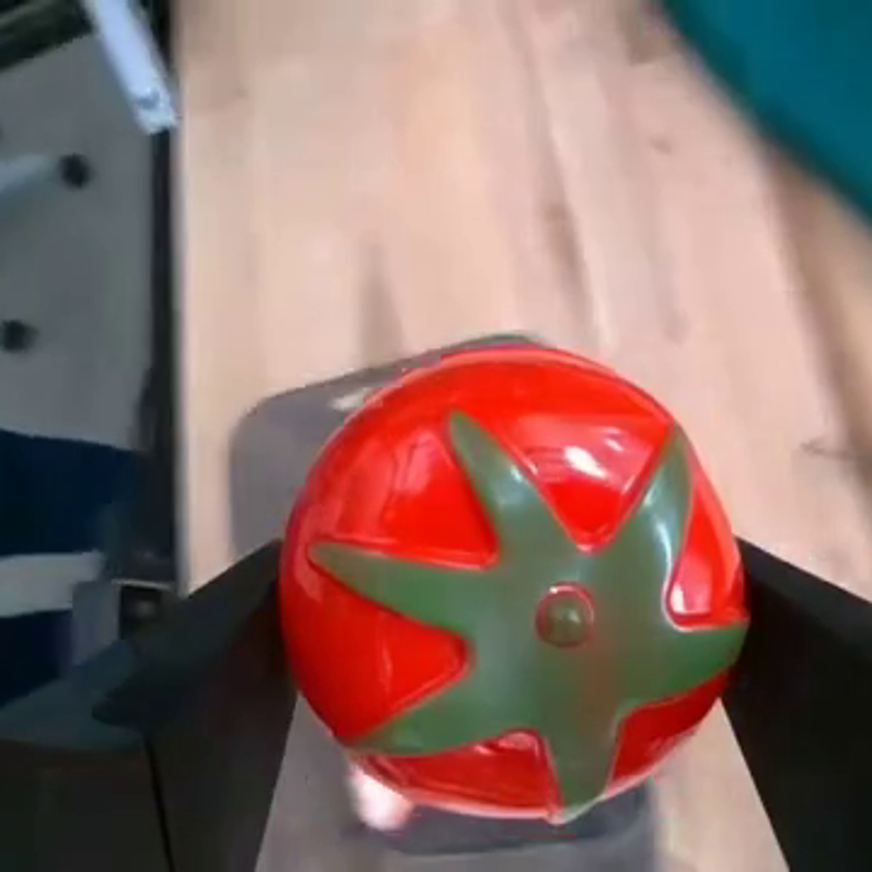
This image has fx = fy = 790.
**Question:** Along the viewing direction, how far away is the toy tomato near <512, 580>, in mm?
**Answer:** 77

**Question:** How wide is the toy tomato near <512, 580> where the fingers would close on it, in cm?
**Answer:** 4.8

